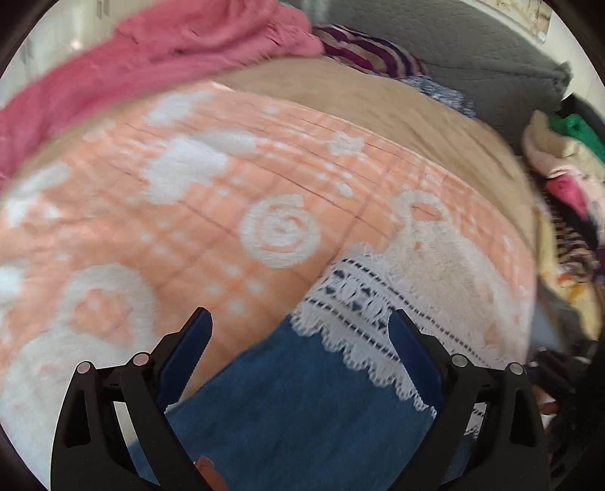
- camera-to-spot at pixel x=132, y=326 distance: 12 cm
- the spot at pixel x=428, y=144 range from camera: 32 cm
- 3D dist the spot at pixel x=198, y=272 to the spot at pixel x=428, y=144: 39 cm
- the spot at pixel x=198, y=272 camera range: 15 cm
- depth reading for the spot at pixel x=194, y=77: 40 cm
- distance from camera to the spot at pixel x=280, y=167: 22 cm
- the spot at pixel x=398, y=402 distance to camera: 11 cm
